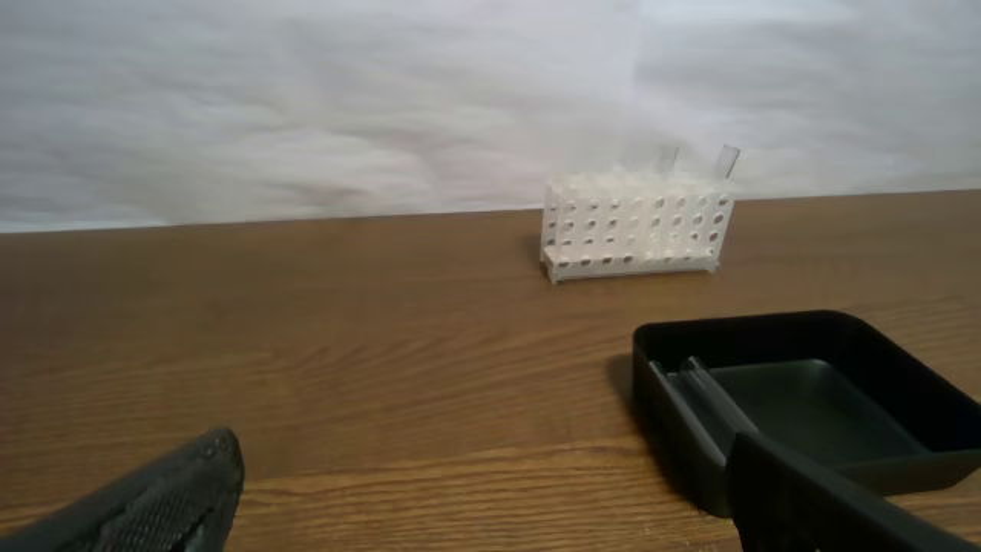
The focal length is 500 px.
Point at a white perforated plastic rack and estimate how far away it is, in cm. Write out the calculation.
Position in the image: (632, 223)
Endpoints: (542, 229), (729, 216)
Apparent size = √((729 − 542)² + (229 − 216)²) = 187 px
Real size ≈ 18.4 cm
Depth = focal length × real size / apparent size = 500 × 18.4 / 187 = 49.2 cm
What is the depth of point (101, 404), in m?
0.335
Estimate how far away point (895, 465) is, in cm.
26.7
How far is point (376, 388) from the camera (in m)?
0.356
